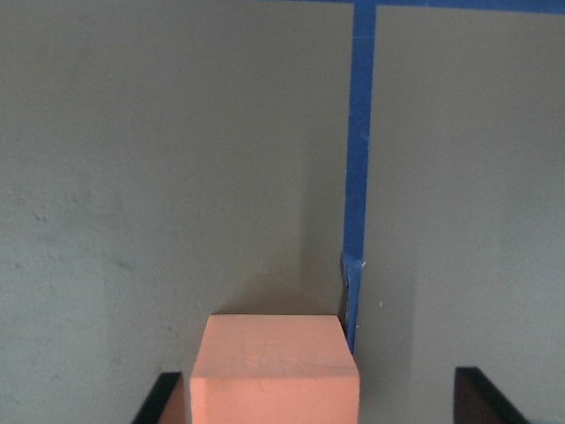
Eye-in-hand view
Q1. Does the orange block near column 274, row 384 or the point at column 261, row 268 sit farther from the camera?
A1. point at column 261, row 268

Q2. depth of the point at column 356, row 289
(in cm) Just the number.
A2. 21.0

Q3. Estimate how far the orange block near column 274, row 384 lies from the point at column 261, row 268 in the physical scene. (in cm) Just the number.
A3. 6.5

